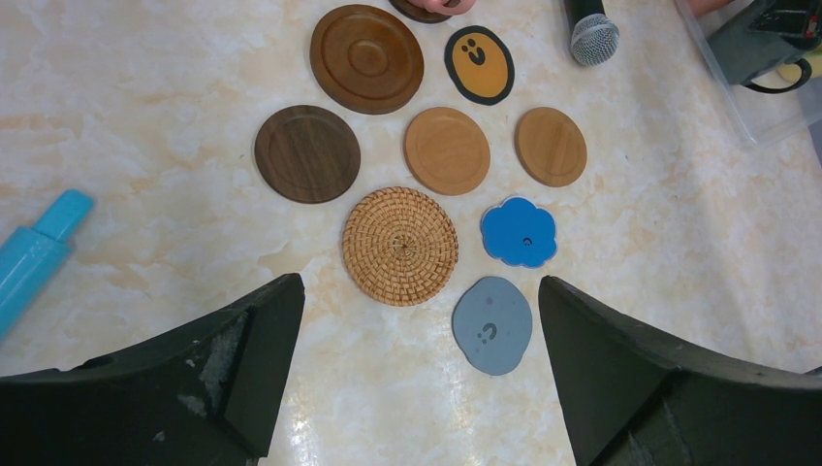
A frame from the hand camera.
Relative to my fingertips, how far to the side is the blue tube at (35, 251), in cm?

About 25 cm to the left.

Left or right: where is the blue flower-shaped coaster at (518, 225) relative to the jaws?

Right, no doubt.

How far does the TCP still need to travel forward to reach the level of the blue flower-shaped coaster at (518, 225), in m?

Approximately 0.20 m.

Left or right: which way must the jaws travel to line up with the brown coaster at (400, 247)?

From what I can see, left.

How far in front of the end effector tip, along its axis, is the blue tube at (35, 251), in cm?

Approx. 8 cm.

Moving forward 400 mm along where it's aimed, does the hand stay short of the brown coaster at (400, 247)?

Nope

